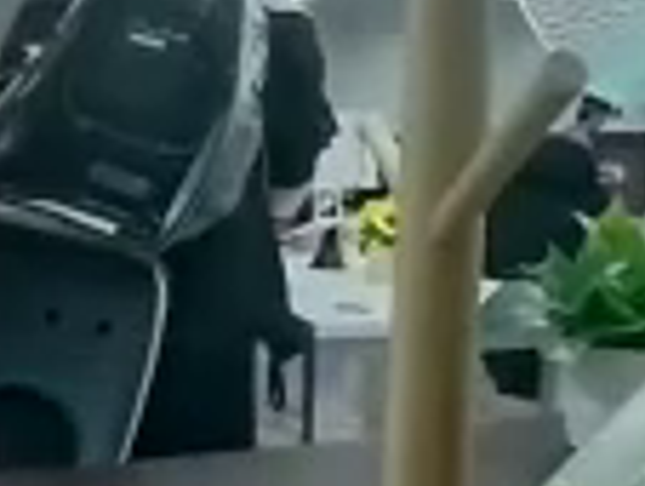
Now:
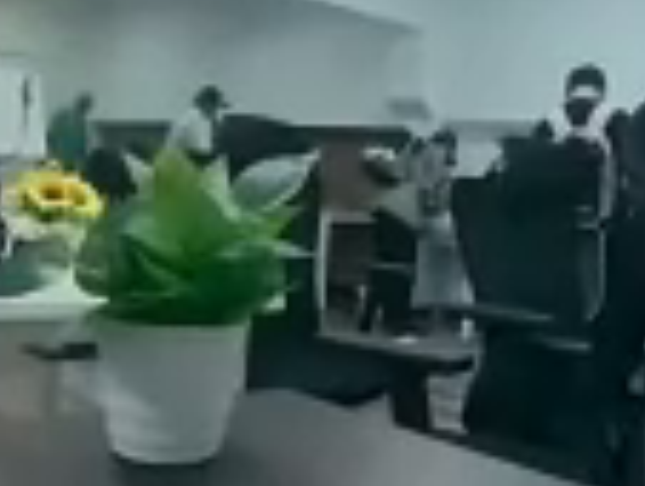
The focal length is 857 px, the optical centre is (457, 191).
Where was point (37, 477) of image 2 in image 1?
[531, 469]
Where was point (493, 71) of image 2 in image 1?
out of view
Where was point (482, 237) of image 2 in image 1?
out of view
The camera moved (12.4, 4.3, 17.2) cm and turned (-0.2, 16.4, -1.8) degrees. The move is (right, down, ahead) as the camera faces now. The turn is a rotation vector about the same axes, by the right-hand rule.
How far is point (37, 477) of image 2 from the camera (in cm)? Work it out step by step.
Match in image 1: (531, 469)
Lens distortion: too large to triangulate
Depth by eye ≈ 49.6 cm
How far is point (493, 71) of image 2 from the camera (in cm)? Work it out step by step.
Match in image 1: out of view, so can't triangulate
Depth by eye ≈ 577.3 cm
